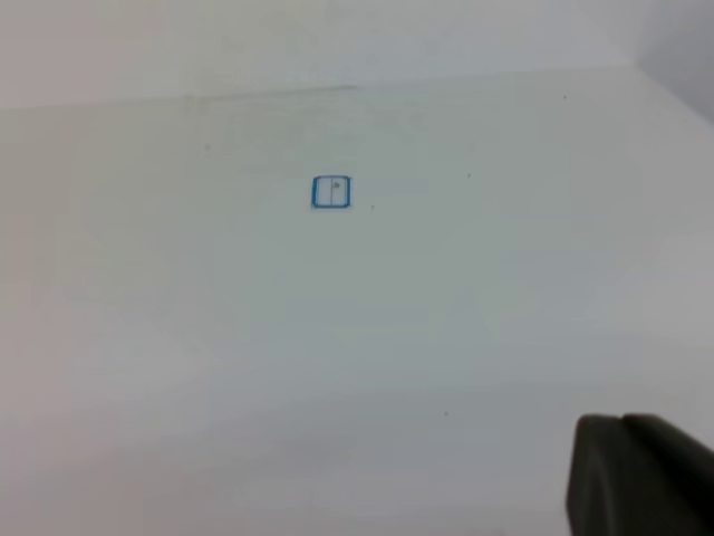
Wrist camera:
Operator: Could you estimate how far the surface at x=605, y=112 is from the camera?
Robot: 49.5 centimeters
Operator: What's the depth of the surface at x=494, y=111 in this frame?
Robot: 50.0 centimeters
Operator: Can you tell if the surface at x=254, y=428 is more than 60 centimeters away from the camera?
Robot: nope
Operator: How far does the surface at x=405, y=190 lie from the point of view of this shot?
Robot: 42.5 centimeters
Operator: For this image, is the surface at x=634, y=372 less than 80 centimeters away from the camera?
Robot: yep
